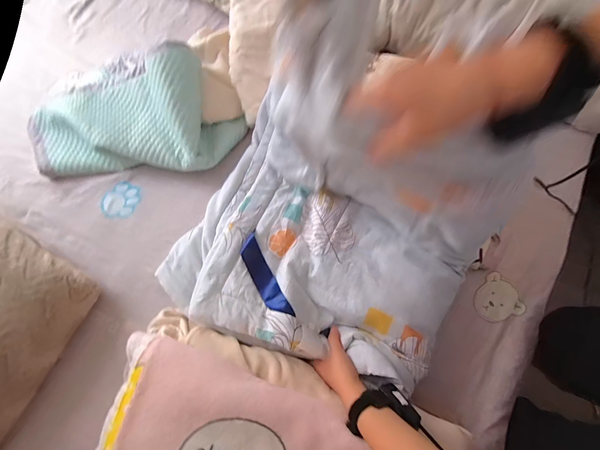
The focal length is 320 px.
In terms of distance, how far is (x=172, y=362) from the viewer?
1.602 feet

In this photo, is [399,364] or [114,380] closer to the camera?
[399,364]

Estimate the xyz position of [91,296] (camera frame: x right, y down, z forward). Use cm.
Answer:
(-42.7, 14.7, 65.0)

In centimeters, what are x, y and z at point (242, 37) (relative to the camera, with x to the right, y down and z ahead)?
(-13.7, -44.6, 75.6)

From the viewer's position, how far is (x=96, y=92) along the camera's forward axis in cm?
80.8

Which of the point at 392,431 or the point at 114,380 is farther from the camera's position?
the point at 114,380

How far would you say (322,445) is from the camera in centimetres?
44.3

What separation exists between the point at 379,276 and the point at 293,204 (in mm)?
232

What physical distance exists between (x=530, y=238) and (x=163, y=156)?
85.2 cm

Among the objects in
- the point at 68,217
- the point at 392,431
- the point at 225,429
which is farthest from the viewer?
the point at 68,217

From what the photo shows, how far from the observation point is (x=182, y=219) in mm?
777

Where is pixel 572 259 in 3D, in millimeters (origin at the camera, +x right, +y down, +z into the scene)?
(853, 109, 993)

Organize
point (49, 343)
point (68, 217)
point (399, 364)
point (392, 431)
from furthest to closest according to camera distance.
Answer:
point (68, 217), point (49, 343), point (399, 364), point (392, 431)

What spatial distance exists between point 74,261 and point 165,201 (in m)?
0.235

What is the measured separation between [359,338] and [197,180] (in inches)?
21.48

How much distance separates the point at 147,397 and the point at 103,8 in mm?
1129

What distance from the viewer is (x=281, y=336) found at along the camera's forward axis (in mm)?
539

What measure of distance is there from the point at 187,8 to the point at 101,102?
416mm

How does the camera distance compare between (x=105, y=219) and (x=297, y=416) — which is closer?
(x=297, y=416)

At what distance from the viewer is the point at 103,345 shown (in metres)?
0.657

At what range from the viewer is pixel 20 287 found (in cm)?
58.7

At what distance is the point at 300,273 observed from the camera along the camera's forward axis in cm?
61.3

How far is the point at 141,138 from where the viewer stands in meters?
0.758
